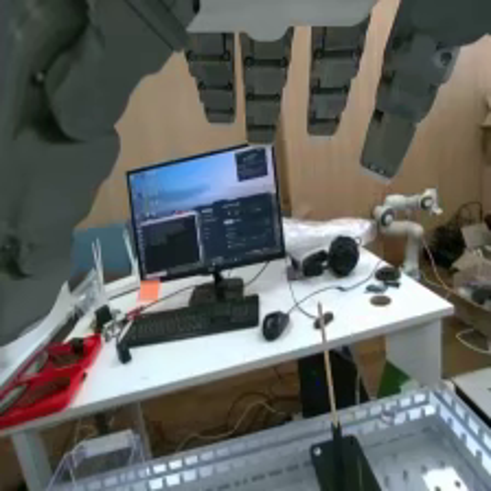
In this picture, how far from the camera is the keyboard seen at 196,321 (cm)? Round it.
96
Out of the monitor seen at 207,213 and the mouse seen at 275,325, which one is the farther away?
monitor
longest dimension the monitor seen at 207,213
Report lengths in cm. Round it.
54
